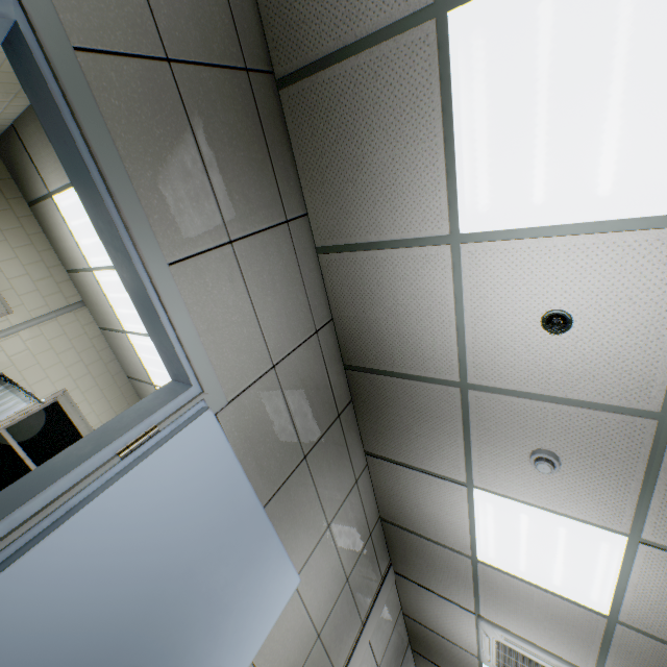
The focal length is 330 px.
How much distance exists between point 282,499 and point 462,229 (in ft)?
6.89

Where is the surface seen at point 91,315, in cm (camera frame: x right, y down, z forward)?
(-407, -31, 561)

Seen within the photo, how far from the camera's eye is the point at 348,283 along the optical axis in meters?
2.40

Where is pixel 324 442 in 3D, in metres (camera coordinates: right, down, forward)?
(-0.07, 0.89, 2.72)

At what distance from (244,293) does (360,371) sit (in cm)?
125

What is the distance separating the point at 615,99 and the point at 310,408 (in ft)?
7.55

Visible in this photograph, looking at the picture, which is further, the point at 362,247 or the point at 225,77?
the point at 362,247

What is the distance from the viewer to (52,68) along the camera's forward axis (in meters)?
1.15

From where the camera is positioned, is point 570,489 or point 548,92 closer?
point 548,92

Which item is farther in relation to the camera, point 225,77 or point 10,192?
point 10,192

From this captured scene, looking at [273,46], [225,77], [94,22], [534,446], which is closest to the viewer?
[94,22]

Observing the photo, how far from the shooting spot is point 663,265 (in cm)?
145

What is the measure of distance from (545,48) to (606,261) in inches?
36.5

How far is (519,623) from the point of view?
323 cm

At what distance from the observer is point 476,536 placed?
2.96m

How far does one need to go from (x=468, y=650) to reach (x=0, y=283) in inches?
307

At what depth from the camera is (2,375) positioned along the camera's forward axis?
446 cm

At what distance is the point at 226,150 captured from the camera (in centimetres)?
177

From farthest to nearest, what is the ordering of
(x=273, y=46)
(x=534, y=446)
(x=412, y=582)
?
(x=412, y=582) > (x=534, y=446) > (x=273, y=46)

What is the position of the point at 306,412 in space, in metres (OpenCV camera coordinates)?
(-0.20, 0.59, 2.50)

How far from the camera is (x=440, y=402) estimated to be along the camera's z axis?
2.47m

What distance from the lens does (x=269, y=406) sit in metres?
2.17

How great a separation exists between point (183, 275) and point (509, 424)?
2.19 m
